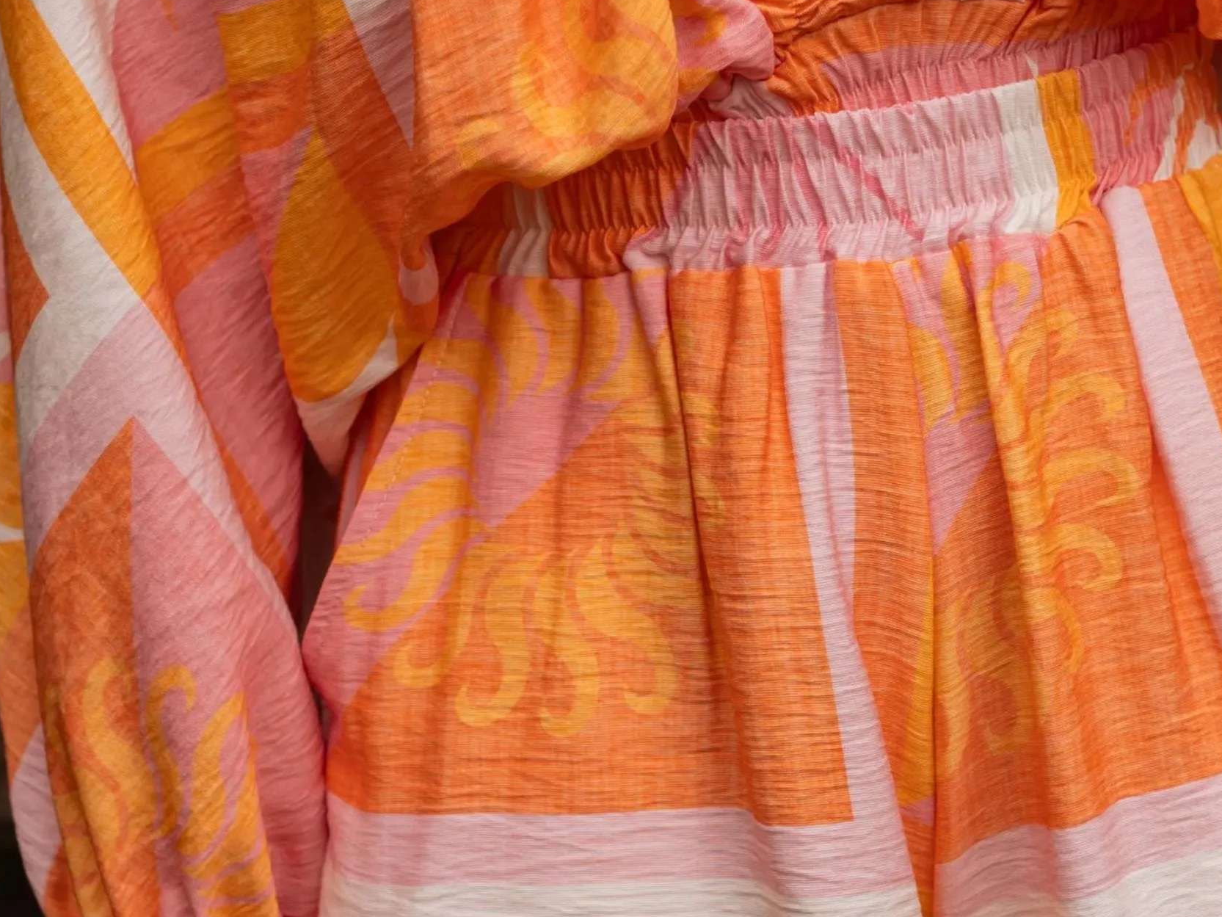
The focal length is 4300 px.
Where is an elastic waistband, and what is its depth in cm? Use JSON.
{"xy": [867, 176], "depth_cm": 134.7}
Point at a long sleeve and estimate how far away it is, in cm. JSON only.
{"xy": [136, 63], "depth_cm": 139.4}
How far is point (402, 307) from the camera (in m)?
1.38
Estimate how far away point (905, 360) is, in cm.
133.5
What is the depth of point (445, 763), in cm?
135.5
